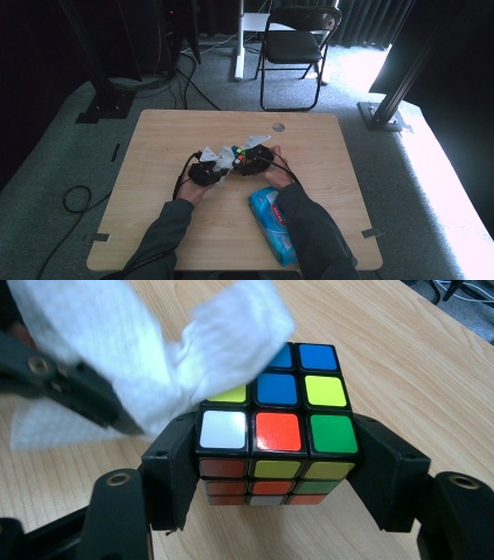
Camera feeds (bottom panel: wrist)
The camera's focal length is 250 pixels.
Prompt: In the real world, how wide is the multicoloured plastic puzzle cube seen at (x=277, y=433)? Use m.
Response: 0.051 metres

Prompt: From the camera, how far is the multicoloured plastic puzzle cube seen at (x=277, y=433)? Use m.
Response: 0.077 metres

